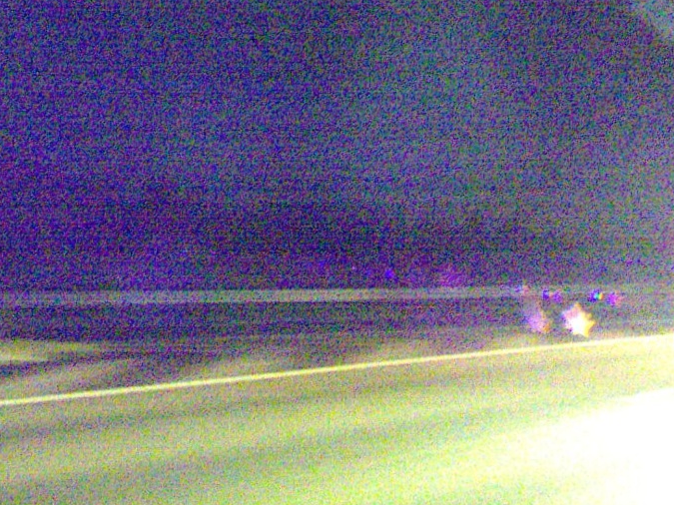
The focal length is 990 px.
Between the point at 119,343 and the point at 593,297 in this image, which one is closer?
the point at 119,343

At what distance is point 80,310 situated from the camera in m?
24.6

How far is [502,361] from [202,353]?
442 centimetres

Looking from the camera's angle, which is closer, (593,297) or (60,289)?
(60,289)

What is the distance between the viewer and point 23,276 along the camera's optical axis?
82.2ft

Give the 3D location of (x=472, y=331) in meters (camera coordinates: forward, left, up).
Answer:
(19.92, -2.63, -1.50)

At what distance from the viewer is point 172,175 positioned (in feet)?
189

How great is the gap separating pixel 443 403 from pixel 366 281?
19.8 metres

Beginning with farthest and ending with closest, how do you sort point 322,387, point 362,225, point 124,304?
point 362,225, point 124,304, point 322,387

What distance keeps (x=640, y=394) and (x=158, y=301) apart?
15.1 m

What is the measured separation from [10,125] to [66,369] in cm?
1495

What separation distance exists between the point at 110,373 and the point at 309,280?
56.7ft

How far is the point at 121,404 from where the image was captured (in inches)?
388

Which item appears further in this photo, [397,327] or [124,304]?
[124,304]

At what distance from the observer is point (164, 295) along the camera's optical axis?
79.8ft

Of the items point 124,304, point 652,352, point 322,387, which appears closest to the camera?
point 322,387

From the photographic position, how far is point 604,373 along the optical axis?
13.2 meters

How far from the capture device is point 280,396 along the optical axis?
10609 millimetres

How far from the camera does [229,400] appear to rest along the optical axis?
10234 mm

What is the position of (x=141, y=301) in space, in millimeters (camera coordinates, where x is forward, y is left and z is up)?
(23918, 4814, -1160)

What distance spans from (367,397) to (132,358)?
483 centimetres

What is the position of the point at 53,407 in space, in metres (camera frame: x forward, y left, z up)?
(9.72, 2.85, -1.50)

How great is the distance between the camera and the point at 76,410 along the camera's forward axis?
946cm
